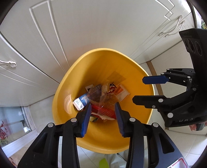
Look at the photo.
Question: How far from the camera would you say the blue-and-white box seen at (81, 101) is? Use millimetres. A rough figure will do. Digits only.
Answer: 286

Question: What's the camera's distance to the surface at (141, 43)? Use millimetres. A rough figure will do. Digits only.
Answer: 228

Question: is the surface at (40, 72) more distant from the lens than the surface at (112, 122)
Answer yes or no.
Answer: no

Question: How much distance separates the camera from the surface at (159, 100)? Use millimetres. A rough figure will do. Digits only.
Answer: 97

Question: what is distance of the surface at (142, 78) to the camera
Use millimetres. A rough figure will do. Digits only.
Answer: 196

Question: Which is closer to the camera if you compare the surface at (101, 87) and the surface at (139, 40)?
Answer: surface at (139, 40)

